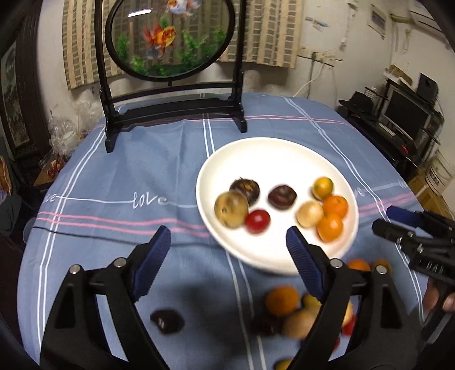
camera to the white plate near x=270, y=159 distance pls
Options: 319 millimeters | 449 millimeters
Answer: 319 millimeters
The tan spotted fruit near x=230, y=209: how wide?
Options: 26 millimeters | 16 millimeters | 42 millimeters | 9 millimeters
Answer: 42 millimeters
Hey, which is nearer the camera, the black stand near x=171, y=37 or the dark fruit near x=167, y=321?
Options: the black stand | the dark fruit
Answer: the dark fruit
depth of the tan spotted fruit near x=230, y=209
Options: 356 millimeters | 68 millimeters | 118 millimeters | 205 millimeters
Answer: 205 millimeters
